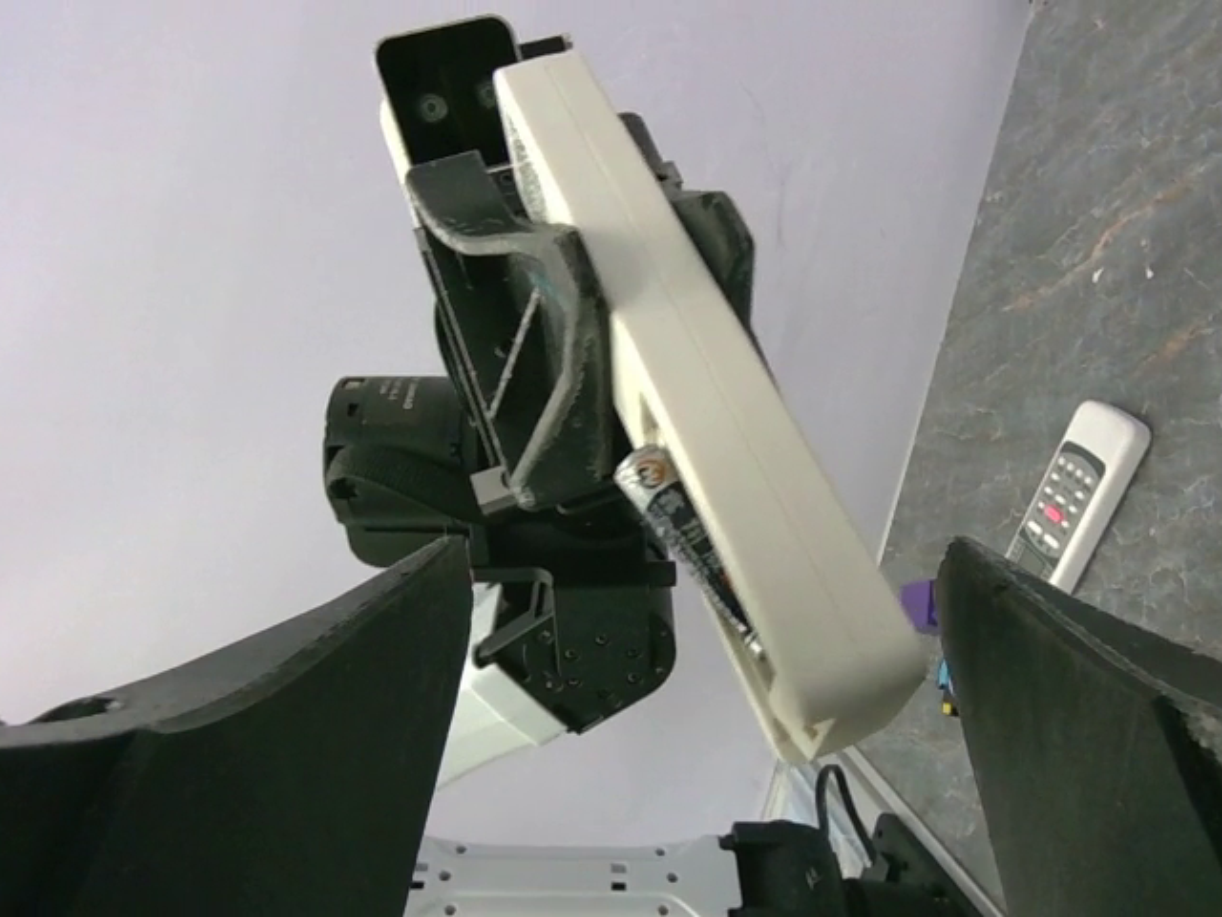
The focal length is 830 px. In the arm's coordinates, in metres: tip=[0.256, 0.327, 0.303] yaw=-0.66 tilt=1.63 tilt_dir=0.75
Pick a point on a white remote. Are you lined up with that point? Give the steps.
White remote: at (709, 411)
Where the gripper would land if lowered vertically: right of the image
Error right in the image ≈ 0.031 m (measured in the arm's xy plane; from this camera angle, the point appears left of the landing spot)
Error up in the image ≈ -0.001 m
Image right, in the arm's axes = (cos(yaw), sin(yaw)) = (cos(-0.66), sin(-0.66)) = (0.790, -0.613)
Image up, in the arm's axes = (-sin(yaw), cos(yaw)) = (0.613, 0.790)
Move = error right × image right + error up × image up = 0.031 × (0.790, -0.613) + (-0.001) × (0.613, 0.790) = (0.024, -0.020) m
Goal = tip + move = (0.256, 0.327) + (0.024, -0.020) = (0.280, 0.307) m
Length of the move = √(0.024² + (-0.020)²) = 0.031 m
Lined up (within 0.02 m)? 0.031 ≥ 0.02, so no
